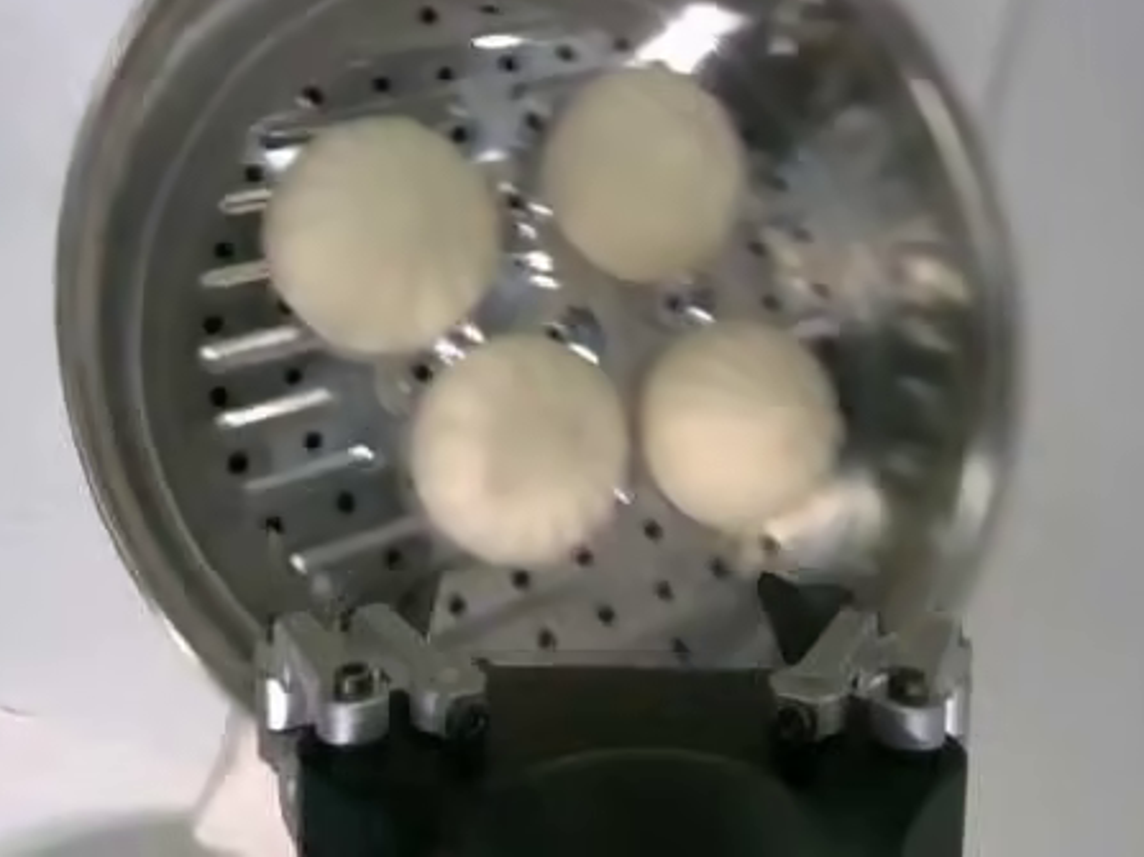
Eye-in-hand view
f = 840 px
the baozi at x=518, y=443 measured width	3 inches
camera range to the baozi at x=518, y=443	10 inches
